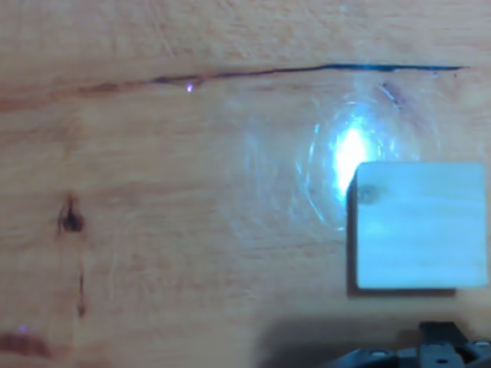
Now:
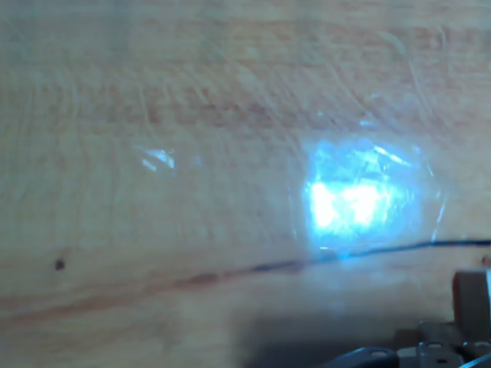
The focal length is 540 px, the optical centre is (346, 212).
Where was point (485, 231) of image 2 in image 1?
[388, 57]
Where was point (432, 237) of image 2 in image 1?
[336, 60]
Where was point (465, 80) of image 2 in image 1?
out of view
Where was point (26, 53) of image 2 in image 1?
out of view
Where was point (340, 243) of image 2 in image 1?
[242, 60]
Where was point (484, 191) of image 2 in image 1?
[389, 17]
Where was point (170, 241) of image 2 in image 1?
[74, 50]
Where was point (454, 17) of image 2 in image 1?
out of view
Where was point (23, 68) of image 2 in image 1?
out of view
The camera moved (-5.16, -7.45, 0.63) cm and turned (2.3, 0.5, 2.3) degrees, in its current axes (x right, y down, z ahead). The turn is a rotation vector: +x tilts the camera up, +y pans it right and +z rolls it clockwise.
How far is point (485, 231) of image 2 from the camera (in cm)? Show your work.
In image 1: (388, 57)
Lens distortion: small
Corrected for the turn = (388, 57) rotated by (-2.3, -0.5, -2.3) degrees = (377, 79)
Shift in y = 79 - 231 = -152 px
Pixels from centre = 79 - 212 = -133 px
Depth = (focal length · move down - pixels from centre · move ahead) / shift = (540 · (-7.45) - (-133) · 0.63) / (-152) = (-4023 - (-83.79)) / (-152) = -3939.21 / (-152) = 25.9 cm
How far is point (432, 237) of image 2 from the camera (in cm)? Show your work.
In image 1: (336, 60)
Lens distortion: small
Corrected for the turn = (336, 60) rotated by (-2.3, -0.5, -2.3) degrees = (326, 84)
Shift in y = 84 - 237 = -153 px
Pixels from centre = 84 - 212 = -128 px
Depth = (focal length · move down - pixels from centre · move ahead) / shift = (540 · (-7.45) - (-128) · 0.63) / (-153) = (-4023 - (-80.64)) / (-153) = -3942.36 / (-153) = 25.8 cm
